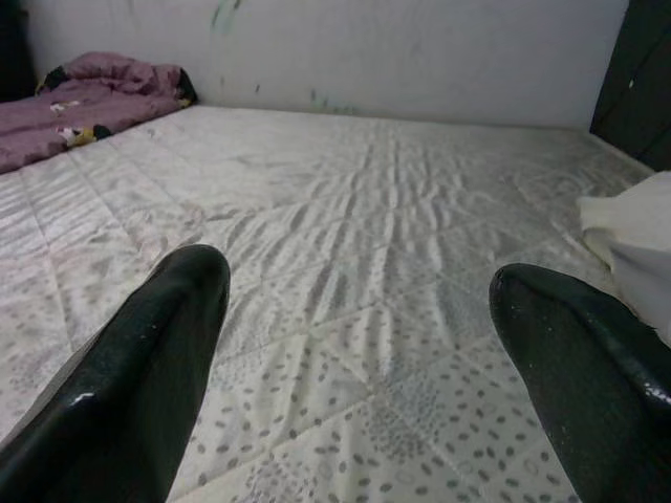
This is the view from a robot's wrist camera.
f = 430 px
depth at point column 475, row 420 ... 0.330m
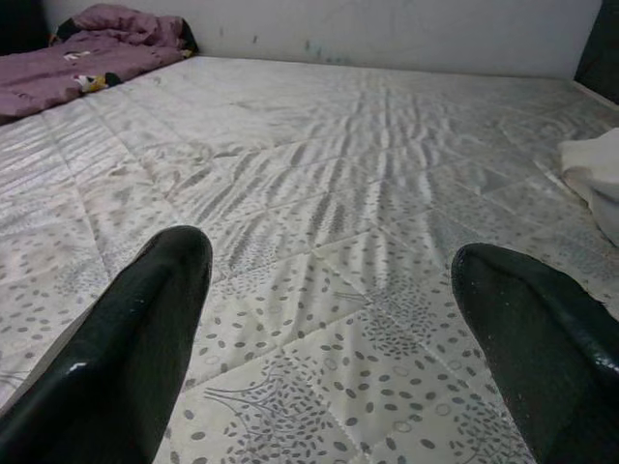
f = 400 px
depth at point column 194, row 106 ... 0.861m
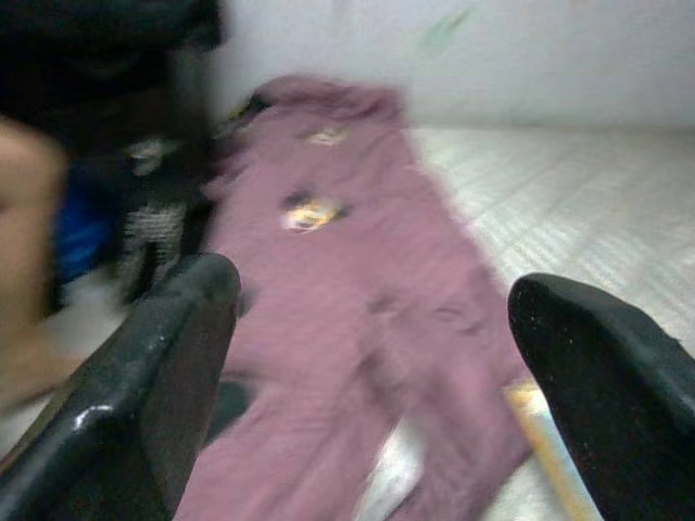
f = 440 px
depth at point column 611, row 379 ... 0.068m
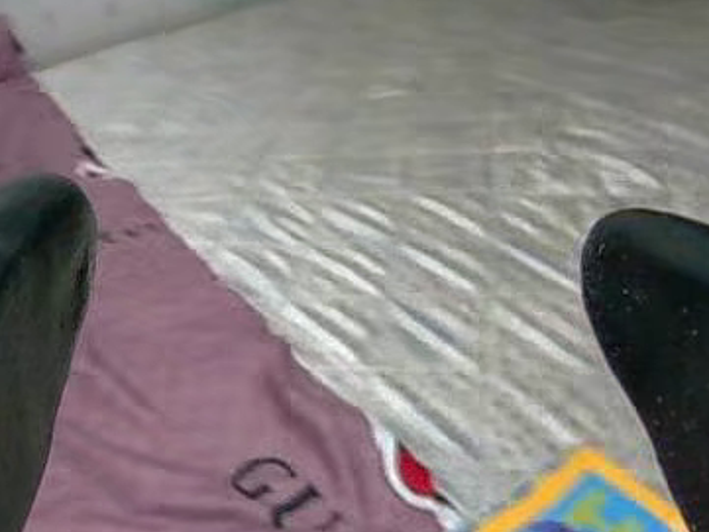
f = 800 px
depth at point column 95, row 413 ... 0.618m
